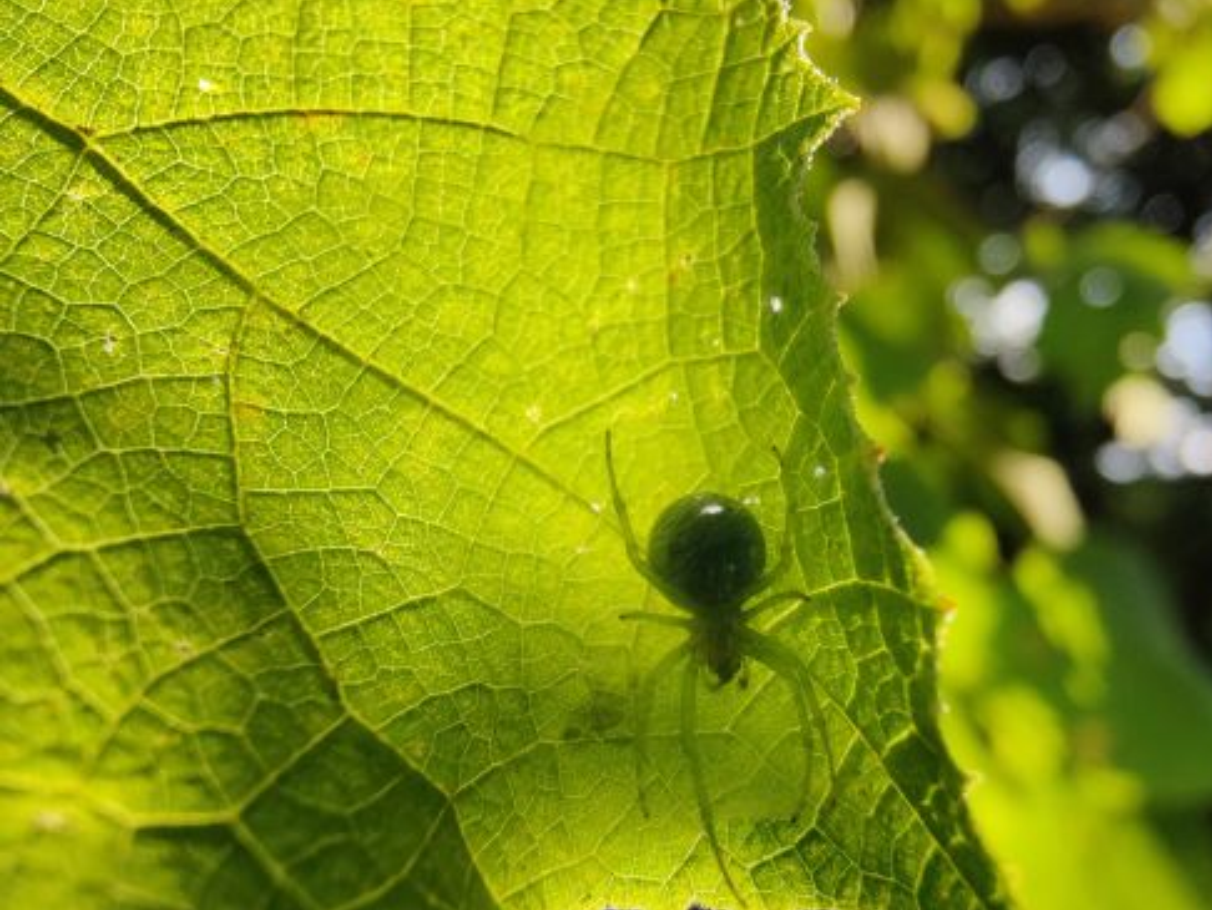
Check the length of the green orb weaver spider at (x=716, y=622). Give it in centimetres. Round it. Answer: 2 centimeters
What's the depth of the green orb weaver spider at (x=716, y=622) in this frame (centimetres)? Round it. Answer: 10 centimeters
